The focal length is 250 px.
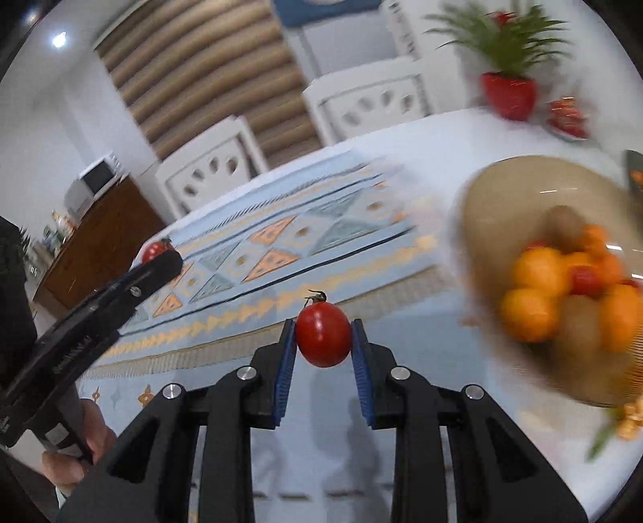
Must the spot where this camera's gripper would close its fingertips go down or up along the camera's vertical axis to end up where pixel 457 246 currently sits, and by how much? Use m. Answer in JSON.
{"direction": "up", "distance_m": 0.057}

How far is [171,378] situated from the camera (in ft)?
0.81

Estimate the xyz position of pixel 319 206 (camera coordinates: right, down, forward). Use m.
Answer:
(-0.004, -0.086, 0.354)

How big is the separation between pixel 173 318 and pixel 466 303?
0.38 metres

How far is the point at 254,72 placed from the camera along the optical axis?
4.137 ft

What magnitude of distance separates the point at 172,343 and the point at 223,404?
297 millimetres

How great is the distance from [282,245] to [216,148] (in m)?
0.55

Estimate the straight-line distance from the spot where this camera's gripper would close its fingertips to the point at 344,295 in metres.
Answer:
0.12

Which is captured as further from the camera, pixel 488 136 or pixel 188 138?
pixel 188 138

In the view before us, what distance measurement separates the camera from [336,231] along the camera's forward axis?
306 millimetres

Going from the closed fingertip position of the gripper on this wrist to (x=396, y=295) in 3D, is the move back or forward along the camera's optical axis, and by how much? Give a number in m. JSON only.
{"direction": "forward", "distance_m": 0.089}

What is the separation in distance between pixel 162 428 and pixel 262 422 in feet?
0.10

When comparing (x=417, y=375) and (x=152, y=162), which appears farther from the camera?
(x=152, y=162)

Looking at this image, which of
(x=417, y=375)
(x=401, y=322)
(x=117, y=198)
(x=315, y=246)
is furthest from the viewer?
(x=117, y=198)

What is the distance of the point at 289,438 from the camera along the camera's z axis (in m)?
0.16

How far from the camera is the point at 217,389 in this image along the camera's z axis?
0.220 feet

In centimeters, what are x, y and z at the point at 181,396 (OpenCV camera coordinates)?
(-4.4, 4.1, 6.1)

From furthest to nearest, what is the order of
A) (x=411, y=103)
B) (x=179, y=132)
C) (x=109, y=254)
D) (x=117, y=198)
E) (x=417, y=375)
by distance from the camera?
(x=179, y=132)
(x=117, y=198)
(x=109, y=254)
(x=411, y=103)
(x=417, y=375)

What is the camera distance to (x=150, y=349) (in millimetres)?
297

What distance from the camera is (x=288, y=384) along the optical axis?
3.26 inches

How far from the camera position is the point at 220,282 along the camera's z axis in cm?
33.4

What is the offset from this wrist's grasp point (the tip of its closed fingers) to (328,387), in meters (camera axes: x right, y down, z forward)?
(0.004, 0.063, 0.057)

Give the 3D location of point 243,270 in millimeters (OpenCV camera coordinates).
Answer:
(-107, 7, 328)

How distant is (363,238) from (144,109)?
2021mm

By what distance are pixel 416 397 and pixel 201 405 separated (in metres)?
0.07

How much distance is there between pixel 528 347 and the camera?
13.6cm

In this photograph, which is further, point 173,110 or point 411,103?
point 173,110
